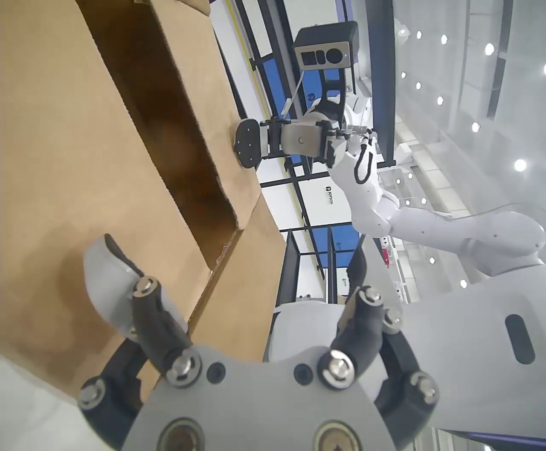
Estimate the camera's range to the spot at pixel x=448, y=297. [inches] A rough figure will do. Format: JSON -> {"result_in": 14}
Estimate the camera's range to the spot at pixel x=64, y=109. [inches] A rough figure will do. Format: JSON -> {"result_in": 3}
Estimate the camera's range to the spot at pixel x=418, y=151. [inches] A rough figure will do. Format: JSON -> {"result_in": 183}
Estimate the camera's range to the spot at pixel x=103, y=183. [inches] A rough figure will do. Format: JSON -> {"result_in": 4}
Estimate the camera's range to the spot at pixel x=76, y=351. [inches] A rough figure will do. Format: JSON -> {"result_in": 3}
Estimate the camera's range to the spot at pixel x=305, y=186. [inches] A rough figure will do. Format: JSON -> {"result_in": 133}
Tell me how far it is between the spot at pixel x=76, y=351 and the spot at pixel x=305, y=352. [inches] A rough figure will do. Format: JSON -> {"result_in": 4}
